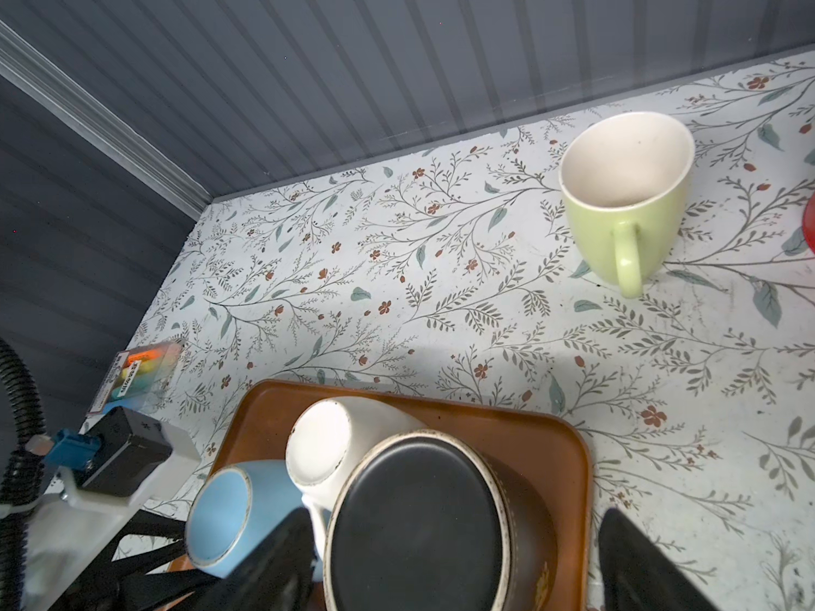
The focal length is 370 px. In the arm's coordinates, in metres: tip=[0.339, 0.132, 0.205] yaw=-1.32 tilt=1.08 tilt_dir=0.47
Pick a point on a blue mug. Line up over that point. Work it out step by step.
Blue mug: pixel (248, 495)
Where the gripper would land: (533, 545)
Offset right in the picture ≈ -0.184 m
Offset up in the picture ≈ 0.032 m
Picture right, in the arm's axes = (cos(yaw), sin(yaw)) = (cos(-1.32), sin(-1.32)) = (0.248, -0.969)
Picture up, in the arm's axes = (-sin(yaw), cos(yaw)) = (0.969, 0.248)
Move = offset right × picture right + offset up × picture up = -0.184 × (0.248, -0.969) + 0.032 × (0.969, 0.248) = (-0.015, 0.186) m
Target = tip + move = (0.339, 0.132) + (-0.015, 0.186) = (0.324, 0.318) m
Length of the move = √((-0.015)² + 0.186²) = 0.187 m
Lined up already (within 0.02 m)? 0.187 ≥ 0.02, so no
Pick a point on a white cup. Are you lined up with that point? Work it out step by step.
White cup: pixel (342, 425)
Where the gripper would land: (533, 545)
Offset right in the picture ≈ -0.112 m
Offset up in the picture ≈ 0.065 m
Picture right, in the arm's axes = (cos(yaw), sin(yaw)) = (cos(-1.32), sin(-1.32)) = (0.248, -0.969)
Picture up, in the arm's axes = (-sin(yaw), cos(yaw)) = (0.969, 0.248)
Move = offset right × picture right + offset up × picture up = -0.112 × (0.248, -0.969) + 0.065 × (0.969, 0.248) = (0.035, 0.125) m
Target = tip + move = (0.339, 0.132) + (0.035, 0.125) = (0.374, 0.257) m
Length of the move = √(0.035² + 0.125²) = 0.130 m
Lined up (within 0.02 m)? 0.130 ≥ 0.02, so no
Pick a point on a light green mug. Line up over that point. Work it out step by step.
Light green mug: pixel (625, 166)
Where the gripper would land: (533, 545)
Offset right in the picture ≈ 0.097 m
Offset up in the picture ≈ 0.232 m
Picture right, in the arm's axes = (cos(yaw), sin(yaw)) = (cos(-1.32), sin(-1.32)) = (0.248, -0.969)
Picture up, in the arm's axes = (-sin(yaw), cos(yaw)) = (0.969, 0.248)
Move = offset right × picture right + offset up × picture up = 0.097 × (0.248, -0.969) + 0.232 × (0.969, 0.248) = (0.249, -0.036) m
Target = tip + move = (0.339, 0.132) + (0.249, -0.036) = (0.588, 0.096) m
Length of the move = √(0.249² + (-0.036)²) = 0.252 m
Lined up already (within 0.02 m)? 0.252 ≥ 0.02, so no
